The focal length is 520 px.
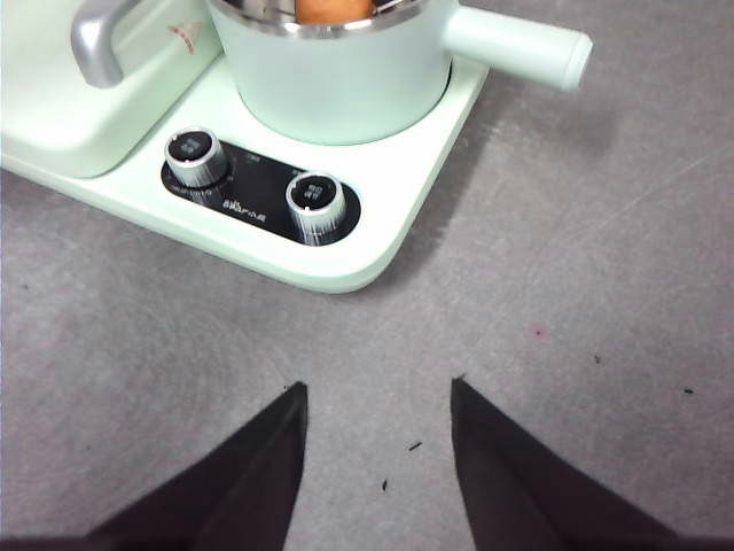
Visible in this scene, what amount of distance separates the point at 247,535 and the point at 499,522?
41 millimetres

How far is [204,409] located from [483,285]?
19.3cm

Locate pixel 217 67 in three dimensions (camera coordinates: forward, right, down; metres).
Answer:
(0.380, -0.116, -0.151)

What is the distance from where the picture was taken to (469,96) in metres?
0.358

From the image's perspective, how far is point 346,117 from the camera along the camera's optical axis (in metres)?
0.320

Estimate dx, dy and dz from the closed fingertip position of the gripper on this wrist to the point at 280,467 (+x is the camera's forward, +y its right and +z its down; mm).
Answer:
(-26, -19, 7)

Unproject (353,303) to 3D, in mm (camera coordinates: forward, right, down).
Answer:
(344, -15, 20)

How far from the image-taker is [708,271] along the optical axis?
0.345 metres

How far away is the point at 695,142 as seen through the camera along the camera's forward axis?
0.400 m

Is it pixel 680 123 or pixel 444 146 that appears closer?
pixel 444 146

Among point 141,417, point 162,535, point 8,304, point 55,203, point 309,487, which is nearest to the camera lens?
point 162,535

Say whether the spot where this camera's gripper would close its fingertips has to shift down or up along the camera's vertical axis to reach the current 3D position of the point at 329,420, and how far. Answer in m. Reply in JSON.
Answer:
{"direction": "down", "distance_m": 0.057}

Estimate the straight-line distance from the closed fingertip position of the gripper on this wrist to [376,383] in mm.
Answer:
197

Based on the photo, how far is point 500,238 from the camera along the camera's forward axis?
0.365 m

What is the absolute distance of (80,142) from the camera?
0.312 m

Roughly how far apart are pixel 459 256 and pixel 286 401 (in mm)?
265

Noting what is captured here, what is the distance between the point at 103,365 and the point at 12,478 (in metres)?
0.077

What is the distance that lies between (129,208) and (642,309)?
0.333m

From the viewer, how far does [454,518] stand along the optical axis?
278 millimetres

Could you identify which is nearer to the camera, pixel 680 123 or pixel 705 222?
pixel 705 222

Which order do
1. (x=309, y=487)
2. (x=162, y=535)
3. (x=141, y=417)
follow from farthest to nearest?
1. (x=141, y=417)
2. (x=309, y=487)
3. (x=162, y=535)

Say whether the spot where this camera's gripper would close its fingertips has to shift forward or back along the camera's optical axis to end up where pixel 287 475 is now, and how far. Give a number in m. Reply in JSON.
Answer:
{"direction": "back", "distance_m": 0.021}

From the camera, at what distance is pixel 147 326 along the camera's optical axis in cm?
34.1

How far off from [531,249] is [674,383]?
0.390 ft

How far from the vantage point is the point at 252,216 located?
0.314 m

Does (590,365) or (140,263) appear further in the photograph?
(140,263)

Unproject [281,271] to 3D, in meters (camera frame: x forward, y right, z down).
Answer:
(0.304, -0.056, -0.001)
